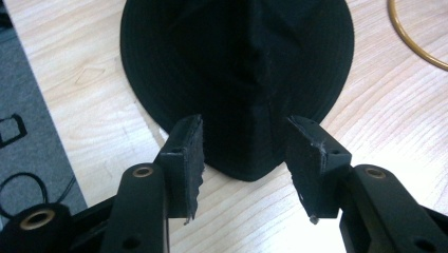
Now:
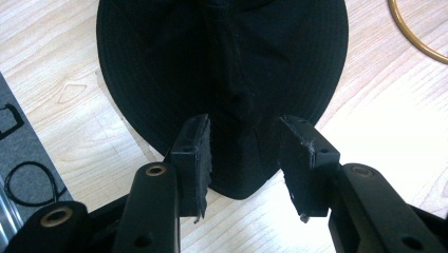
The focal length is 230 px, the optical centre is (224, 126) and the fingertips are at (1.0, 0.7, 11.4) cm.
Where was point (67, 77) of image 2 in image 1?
[87, 61]
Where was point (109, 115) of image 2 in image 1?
[123, 97]
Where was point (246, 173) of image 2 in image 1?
[257, 155]
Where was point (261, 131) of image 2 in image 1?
[274, 107]
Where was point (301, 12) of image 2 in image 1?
[314, 1]
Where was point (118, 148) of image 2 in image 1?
[128, 129]
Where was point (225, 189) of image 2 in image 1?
[235, 171]
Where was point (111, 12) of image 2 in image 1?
[137, 8]
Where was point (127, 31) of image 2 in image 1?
[150, 23]
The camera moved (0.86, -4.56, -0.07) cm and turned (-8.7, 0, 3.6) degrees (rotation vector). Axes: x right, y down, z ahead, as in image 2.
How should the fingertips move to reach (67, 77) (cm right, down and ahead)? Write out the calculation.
In image 1: (87, 61)
Lens distortion: small
With the camera's turn undone = (87, 61) rotated by (8.7, 0, -3.6) degrees = (74, 31)
Parallax in y = 31 - 77 = -46 px
Pixels from centre = 31 - 126 = -95 px
Depth = (focal length * move down - pixels from centre * move ahead) / parallax = (230 * (-4.56) - (-95) * (-0.07)) / (-46) = (-1048.8 - 6.65) / (-46) = -1055.45 / (-46) = 22.9 cm
Right of the camera ~ -15.8 cm
Down from the camera ~ -5.0 cm
Offset = (right, down, depth) - fingertips = (-15.8, -5.0, 22.9) - (1.0, 0.7, 11.4) = (-16.8, -5.7, 11.5) cm
Between the fingers? no
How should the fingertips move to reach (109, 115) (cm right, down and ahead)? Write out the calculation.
In image 1: (123, 97)
Lens distortion: small
With the camera's turn undone = (123, 97) rotated by (8.7, 0, -3.6) degrees = (117, 67)
Parallax in y = 67 - 115 = -48 px
Pixels from centre = 67 - 126 = -59 px
Depth = (focal length * move down - pixels from centre * move ahead) / parallax = (230 * (-4.56) - (-59) * (-0.07)) / (-48) = (-1048.8 - 4.13) / (-48) = -1052.93 / (-48) = 21.9 cm
Right of the camera = (x - centre x) * depth / focal length = (109 - 224) * 21.9 / 230 = -10.9 cm
Down from the camera = (y - centre y) * depth / focal length = (115 - 126) * 21.9 / 230 = -1.0 cm
Offset = (right, down, depth) - fingertips = (-10.9, -1.0, 21.9) - (1.0, 0.7, 11.4) = (-11.9, -1.7, 10.5) cm
Between the fingers? no
